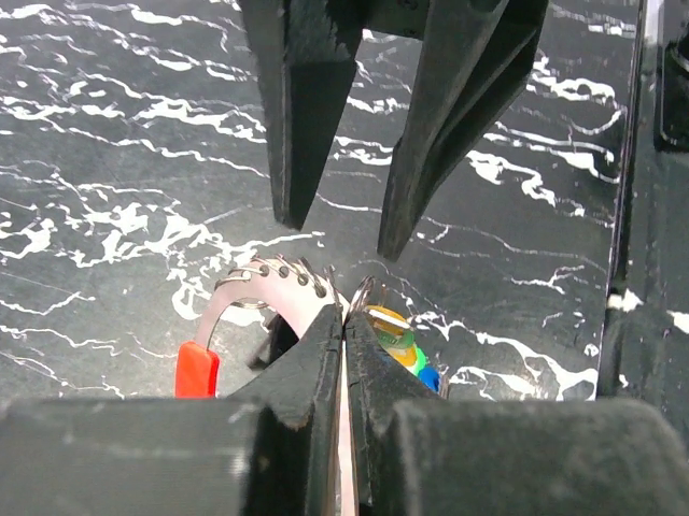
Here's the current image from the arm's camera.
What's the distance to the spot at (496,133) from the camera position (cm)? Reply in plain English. Estimated at 31.5 cm.
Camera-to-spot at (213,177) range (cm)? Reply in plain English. Approximately 30.2 cm.
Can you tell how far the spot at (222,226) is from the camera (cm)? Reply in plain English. It's 27.8 cm away.
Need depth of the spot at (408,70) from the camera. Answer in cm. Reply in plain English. Somewhere near 35.9 cm.
